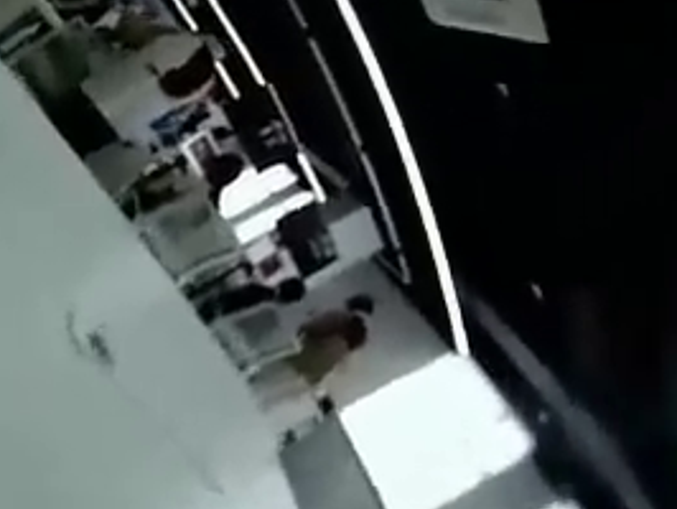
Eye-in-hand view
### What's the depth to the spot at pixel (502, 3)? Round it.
7 feet

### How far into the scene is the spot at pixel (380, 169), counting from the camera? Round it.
19 feet

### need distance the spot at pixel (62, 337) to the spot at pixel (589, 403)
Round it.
14 feet

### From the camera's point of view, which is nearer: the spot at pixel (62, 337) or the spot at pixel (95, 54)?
The spot at pixel (62, 337)

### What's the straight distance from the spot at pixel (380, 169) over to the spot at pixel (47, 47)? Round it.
12 feet

